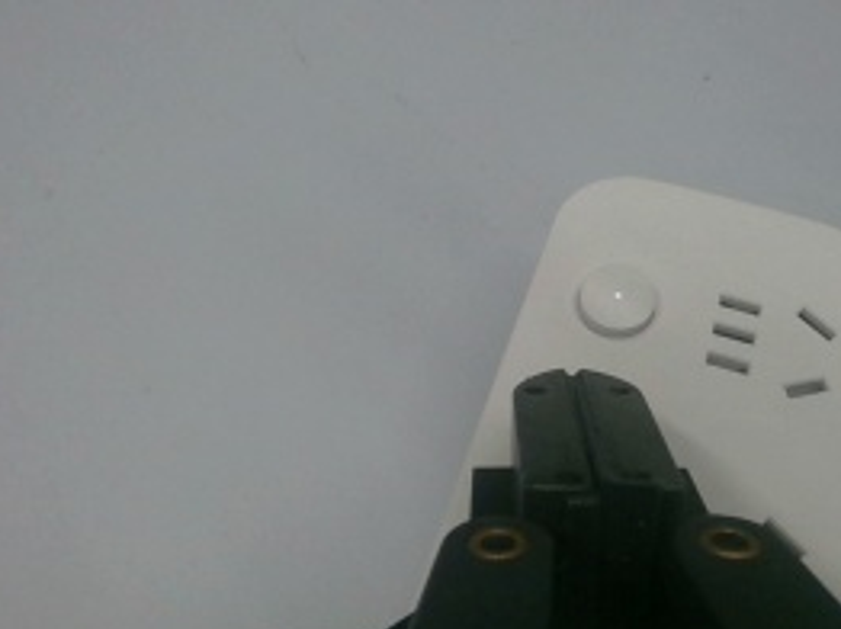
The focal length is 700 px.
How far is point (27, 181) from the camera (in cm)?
18.6
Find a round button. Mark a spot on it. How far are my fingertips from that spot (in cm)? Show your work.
Where the fingertips would meet: pixel (551, 425), depth ≈ 11.2 cm
Round button: pixel (617, 296), depth ≈ 13.2 cm
Ahead = object depth − fingertip depth = 13.2 − 11.2 = 2.0 cm
Right of the fingertips ≈ 1.4 cm
Down from the fingertips ≈ -2.3 cm
Straight-line distance = √(ahead² + right² + down²) = √(2.0² + 1.4² + (-2.3)²) = 3.4 cm
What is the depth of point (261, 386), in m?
0.160
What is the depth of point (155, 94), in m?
0.200
